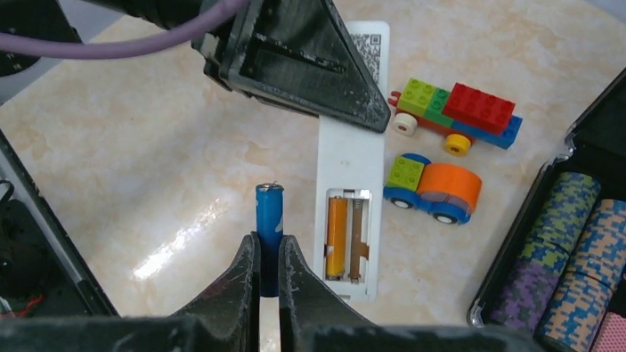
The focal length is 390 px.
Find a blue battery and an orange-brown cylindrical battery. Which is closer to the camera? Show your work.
Blue battery: pixel (268, 191), depth ≈ 13.4 cm
Orange-brown cylindrical battery: pixel (337, 202), depth ≈ 20.5 cm
Comparison: 13.4 < 20.5
Answer: blue battery
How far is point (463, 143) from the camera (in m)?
0.433
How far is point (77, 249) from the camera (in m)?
0.474
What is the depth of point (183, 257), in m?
0.452
